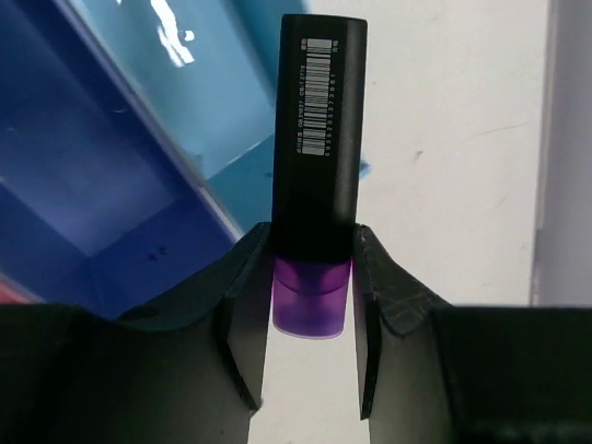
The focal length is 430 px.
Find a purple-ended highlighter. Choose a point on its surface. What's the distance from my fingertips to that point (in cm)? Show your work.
Where the fingertips would meet: pixel (313, 234), depth ≈ 14.9 cm
Purple-ended highlighter: pixel (323, 47), depth ≈ 11.5 cm
Ahead = object depth − fingertip depth = 11.5 − 14.9 = -3.4 cm
Right of the fingertips ≈ 0.4 cm
Down from the fingertips ≈ -5.4 cm
Distance = √(ahead² + right² + down²) = √((-3.4)² + 0.4² + (-5.4)²) = 6.4 cm
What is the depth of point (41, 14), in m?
0.18
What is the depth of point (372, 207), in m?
0.36
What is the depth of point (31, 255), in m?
0.19
